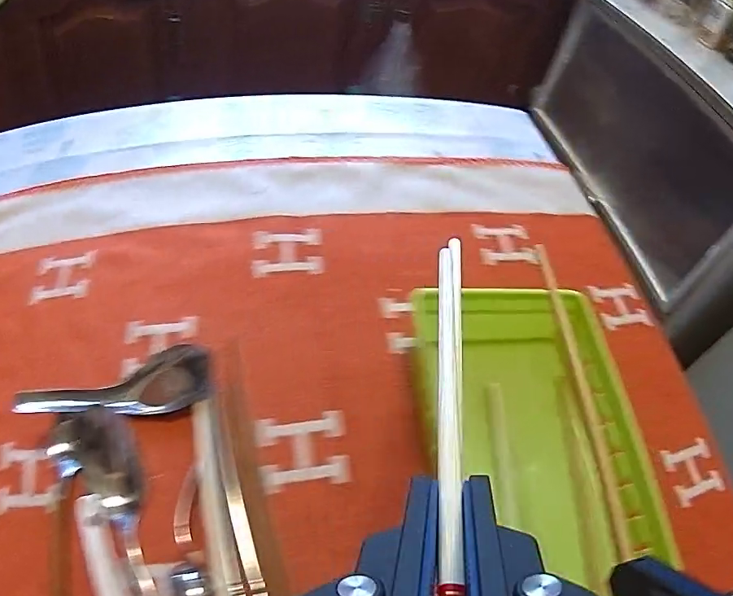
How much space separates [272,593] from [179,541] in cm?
5.8

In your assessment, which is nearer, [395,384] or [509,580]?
[509,580]

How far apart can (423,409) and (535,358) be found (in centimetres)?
9.2

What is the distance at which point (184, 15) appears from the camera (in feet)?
2.487

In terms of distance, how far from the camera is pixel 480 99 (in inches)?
41.99

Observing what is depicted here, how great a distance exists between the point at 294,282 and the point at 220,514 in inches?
6.61

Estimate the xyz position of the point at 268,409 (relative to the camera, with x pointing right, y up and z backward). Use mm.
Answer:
(-59, -64, -288)

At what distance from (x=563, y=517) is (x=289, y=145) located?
384 mm

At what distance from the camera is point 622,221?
801 mm

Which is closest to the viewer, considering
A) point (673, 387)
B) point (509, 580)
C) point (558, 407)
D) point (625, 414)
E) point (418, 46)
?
point (509, 580)

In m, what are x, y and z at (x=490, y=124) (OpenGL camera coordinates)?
(0.133, 0.198, -0.530)

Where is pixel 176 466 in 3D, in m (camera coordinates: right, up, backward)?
(-0.110, -0.091, -0.258)

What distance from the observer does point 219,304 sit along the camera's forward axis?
0.329m

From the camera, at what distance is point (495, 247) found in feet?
1.304

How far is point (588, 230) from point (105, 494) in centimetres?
43.8

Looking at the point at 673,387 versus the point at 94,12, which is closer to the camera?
the point at 673,387

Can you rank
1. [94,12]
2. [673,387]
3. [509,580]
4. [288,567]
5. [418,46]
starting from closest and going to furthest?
[509,580] < [288,567] < [673,387] < [94,12] < [418,46]

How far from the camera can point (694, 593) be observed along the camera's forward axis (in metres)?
0.126

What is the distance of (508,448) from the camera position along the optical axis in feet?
0.940

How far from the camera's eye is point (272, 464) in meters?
0.267

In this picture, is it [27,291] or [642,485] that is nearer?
[642,485]

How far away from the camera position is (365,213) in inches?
15.73

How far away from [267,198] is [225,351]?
0.144 m
